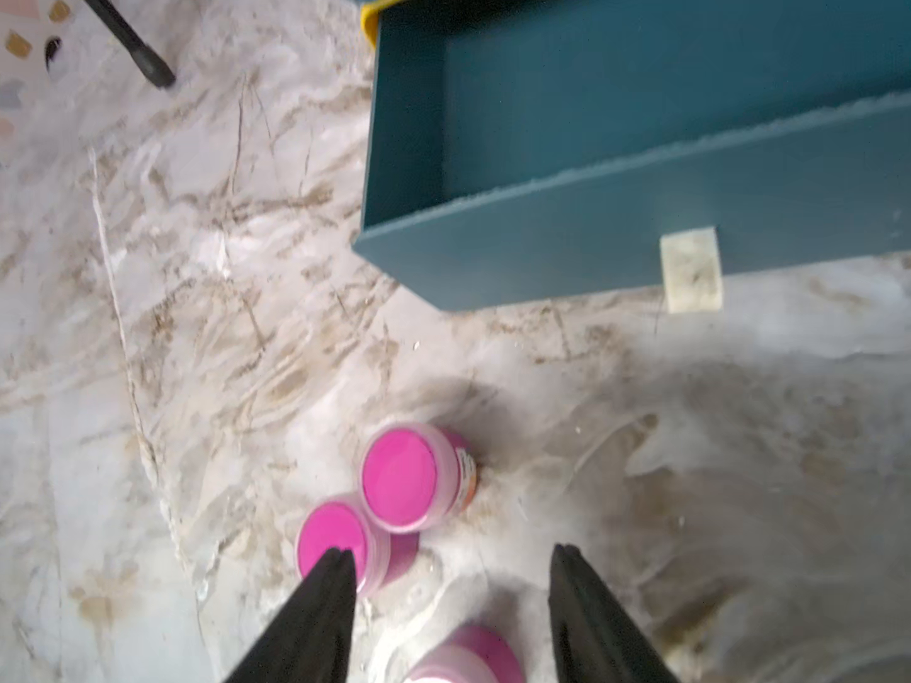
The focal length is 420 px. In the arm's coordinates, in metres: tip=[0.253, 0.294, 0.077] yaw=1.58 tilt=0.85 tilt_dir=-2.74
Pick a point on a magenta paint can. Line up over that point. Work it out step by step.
Magenta paint can: pixel (467, 673)
Going straight down, the gripper lands at: (528, 530)
Error right in the image ≈ -0.012 m
Error up in the image ≈ -0.034 m
Image right, in the arm's axes = (cos(yaw), sin(yaw)) = (cos(1.58), sin(1.58)) = (-0.009, 1.000)
Image up, in the arm's axes = (-sin(yaw), cos(yaw)) = (-1.000, -0.009)
Move = error right × image right + error up × image up = -0.012 × (-0.009, 1.000) + (-0.034) × (-1.000, -0.009) = (0.034, -0.012) m
Target = tip + move = (0.253, 0.294) + (0.034, -0.012) = (0.287, 0.282) m
Distance to move = √(0.034² + (-0.012)²) = 0.036 m
Lined up before moving (within 0.02 m)? 0.036 ≥ 0.02, so no
